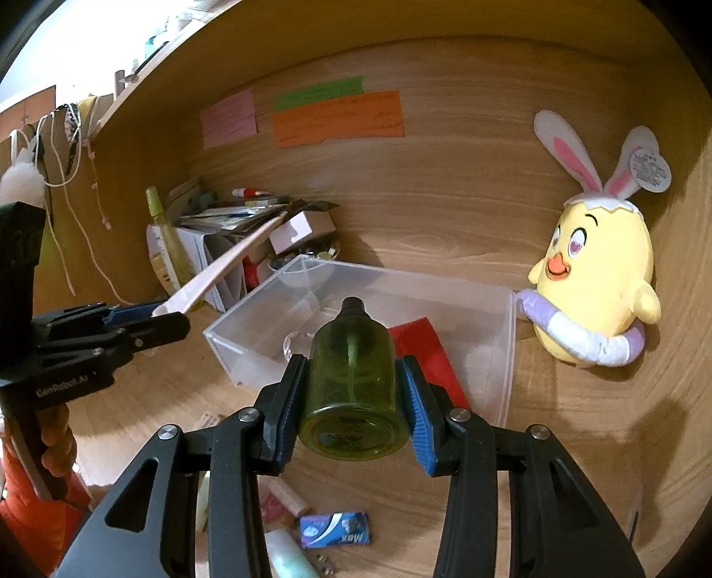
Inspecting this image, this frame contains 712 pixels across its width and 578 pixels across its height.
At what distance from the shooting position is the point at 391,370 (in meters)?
0.10

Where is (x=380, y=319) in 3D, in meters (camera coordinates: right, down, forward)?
(0.036, 0.030, 0.338)

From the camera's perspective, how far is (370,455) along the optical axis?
9.6 cm

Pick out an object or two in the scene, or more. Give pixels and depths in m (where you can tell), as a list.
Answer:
- blue packet (334,527): 0.143 m
- red packet (423,351)
- tube (223,266): 0.175 m
- green pump bottle (354,378): 0.091 m

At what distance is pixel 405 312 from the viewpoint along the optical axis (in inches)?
12.29

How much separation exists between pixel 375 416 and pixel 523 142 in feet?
1.11

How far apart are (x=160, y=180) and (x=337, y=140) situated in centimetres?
38.0

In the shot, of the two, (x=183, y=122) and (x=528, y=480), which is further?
(x=183, y=122)

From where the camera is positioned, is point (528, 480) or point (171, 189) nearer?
point (528, 480)

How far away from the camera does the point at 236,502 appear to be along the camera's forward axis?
45 millimetres

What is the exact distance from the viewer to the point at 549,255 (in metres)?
0.23

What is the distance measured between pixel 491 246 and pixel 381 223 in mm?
161

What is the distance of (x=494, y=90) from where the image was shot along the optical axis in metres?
0.22

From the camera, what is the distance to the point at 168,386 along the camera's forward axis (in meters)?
0.28

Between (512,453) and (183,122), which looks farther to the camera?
(183,122)

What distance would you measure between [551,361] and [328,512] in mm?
268

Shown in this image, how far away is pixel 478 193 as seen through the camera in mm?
306

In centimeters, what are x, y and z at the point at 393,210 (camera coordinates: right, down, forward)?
(5.9, -11.9, 37.1)
